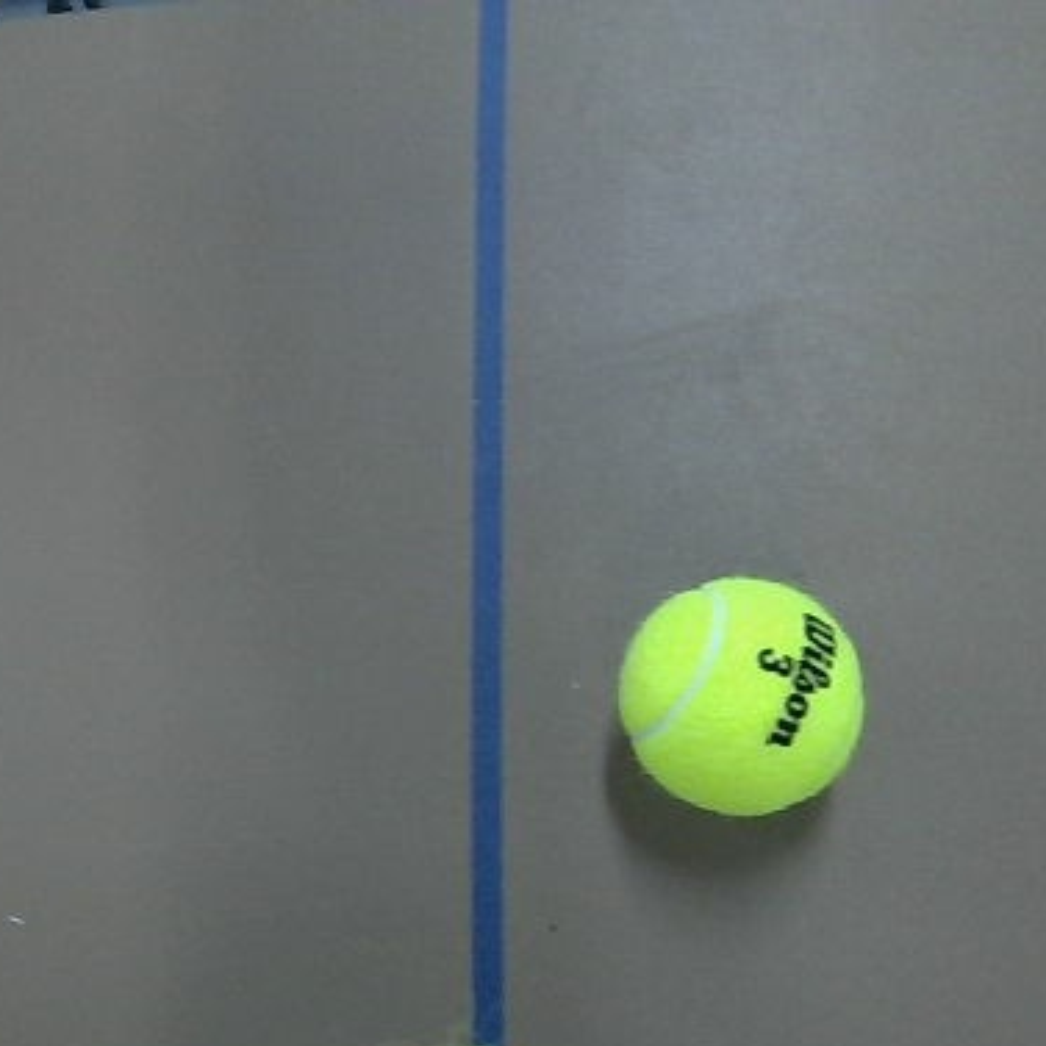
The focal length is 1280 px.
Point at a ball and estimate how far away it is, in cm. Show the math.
Location: (742, 678)
Edge pixels: (620, 696), (861, 696)
Size in the image = 861 − 620 = 241 px
Actual size ≈ 6.6 cm
Depth = focal length × actual size ÷ size in the image = 1280 × 6.6 ÷ 241 = 35.1 cm
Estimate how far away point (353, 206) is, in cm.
46.3
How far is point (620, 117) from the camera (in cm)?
45.1
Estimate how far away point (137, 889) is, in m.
0.43
